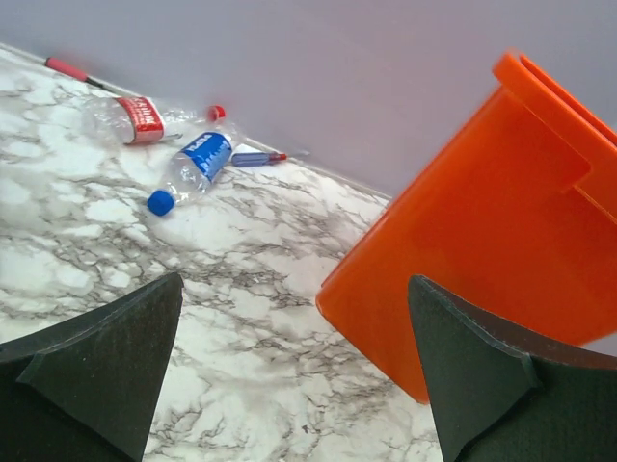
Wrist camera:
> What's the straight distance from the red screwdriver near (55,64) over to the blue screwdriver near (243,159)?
Close to 316 mm.
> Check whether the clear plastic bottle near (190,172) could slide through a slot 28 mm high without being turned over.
No
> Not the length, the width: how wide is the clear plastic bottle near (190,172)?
Approximately 65 mm.
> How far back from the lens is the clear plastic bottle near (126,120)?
Maybe 516 mm.
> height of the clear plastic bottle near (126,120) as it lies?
It stands 52 mm high.
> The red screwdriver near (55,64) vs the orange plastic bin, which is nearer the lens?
That would be the orange plastic bin.
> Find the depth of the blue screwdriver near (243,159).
I'd estimate 663 mm.
